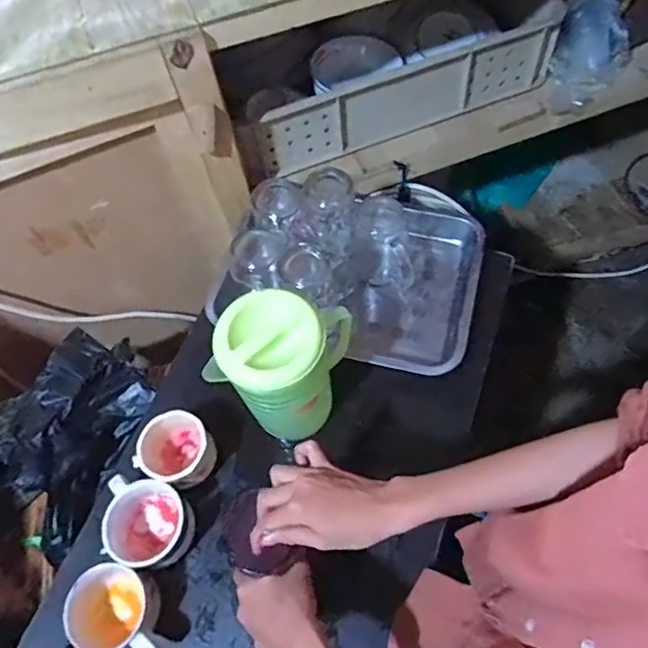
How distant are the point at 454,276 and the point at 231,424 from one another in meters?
0.368

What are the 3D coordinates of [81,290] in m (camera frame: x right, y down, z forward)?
(-0.402, -0.057, 0.946)

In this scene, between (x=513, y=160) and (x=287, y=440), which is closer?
(x=287, y=440)

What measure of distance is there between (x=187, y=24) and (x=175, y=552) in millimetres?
590

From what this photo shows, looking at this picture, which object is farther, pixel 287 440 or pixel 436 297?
pixel 436 297

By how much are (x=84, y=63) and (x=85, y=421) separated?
446 millimetres

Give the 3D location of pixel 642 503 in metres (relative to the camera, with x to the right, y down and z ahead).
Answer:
(0.168, 0.094, 0.303)

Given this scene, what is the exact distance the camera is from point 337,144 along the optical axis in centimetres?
92.4

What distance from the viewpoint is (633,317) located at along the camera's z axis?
1561mm

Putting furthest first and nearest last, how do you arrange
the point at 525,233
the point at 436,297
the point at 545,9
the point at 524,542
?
1. the point at 525,233
2. the point at 545,9
3. the point at 436,297
4. the point at 524,542

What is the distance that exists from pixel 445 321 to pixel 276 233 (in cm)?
26.2

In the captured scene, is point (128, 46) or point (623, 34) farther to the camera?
point (623, 34)

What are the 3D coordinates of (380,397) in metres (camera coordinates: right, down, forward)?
(0.074, 0.095, 0.747)

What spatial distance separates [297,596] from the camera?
522 mm

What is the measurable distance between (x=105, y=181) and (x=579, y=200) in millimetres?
1207

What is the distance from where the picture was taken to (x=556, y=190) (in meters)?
1.527

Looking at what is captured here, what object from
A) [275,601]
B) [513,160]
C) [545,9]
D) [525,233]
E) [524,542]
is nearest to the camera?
[524,542]

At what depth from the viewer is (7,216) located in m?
0.784

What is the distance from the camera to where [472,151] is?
3.413ft

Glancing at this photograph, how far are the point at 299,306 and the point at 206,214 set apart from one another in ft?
1.349

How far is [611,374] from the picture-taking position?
5.145 feet

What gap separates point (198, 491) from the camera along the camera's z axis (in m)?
0.692

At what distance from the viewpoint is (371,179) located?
974 millimetres
